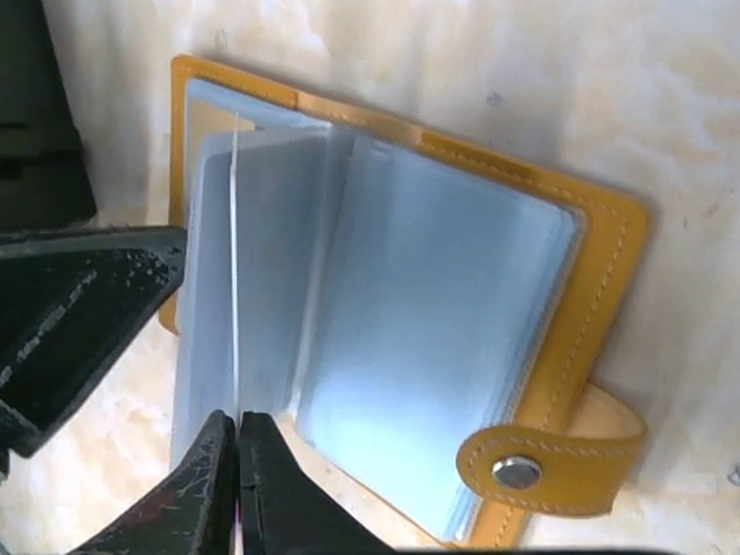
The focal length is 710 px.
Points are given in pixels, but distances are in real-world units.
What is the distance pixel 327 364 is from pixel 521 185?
78 millimetres

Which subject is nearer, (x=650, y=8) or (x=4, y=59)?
(x=650, y=8)

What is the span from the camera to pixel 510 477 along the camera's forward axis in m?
0.149

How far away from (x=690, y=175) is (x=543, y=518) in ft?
0.288

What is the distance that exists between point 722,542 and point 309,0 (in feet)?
0.558

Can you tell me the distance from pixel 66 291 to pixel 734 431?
0.575 ft

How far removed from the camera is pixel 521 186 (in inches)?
6.68

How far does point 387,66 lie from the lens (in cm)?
19.2

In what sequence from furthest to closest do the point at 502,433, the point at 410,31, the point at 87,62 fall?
the point at 87,62 → the point at 410,31 → the point at 502,433

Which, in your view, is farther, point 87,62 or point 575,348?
point 87,62

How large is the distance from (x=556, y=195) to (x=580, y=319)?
28 mm

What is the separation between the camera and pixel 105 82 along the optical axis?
0.281m

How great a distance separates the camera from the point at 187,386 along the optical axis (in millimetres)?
186

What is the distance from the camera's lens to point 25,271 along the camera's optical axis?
197 mm

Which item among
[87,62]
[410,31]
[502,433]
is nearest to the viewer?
[502,433]

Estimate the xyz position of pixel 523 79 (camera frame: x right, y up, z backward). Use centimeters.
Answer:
(3.4, 4.5, -16.9)

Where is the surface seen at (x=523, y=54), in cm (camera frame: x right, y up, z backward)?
(3.4, 5.0, -16.9)

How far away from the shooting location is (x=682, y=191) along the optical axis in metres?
0.152

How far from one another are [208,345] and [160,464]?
0.139 m

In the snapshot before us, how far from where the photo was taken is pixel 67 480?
363 mm

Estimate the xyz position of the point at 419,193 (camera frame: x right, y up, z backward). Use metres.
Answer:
(0.012, 0.021, -0.183)

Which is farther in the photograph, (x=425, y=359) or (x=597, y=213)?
(x=425, y=359)

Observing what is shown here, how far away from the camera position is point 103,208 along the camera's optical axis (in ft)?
0.966
